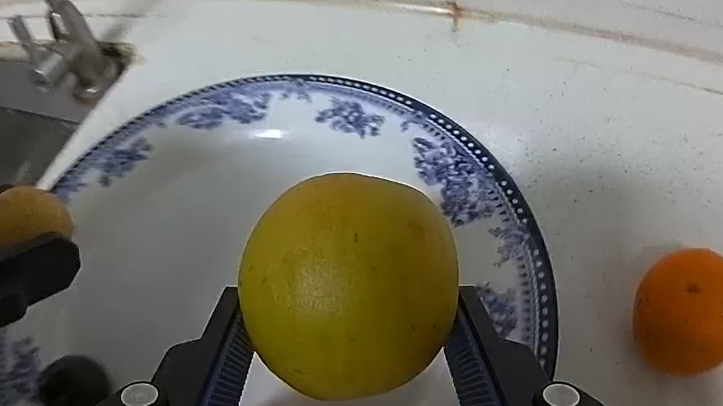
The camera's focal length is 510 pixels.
Input: Does the lemon at <347, 284> fit in 6 cm of space side to side?
Output: yes
Input: Can you see whether the lemon at <347, 284> or the plate at <531, 263> is farther from the camera?
Output: the plate
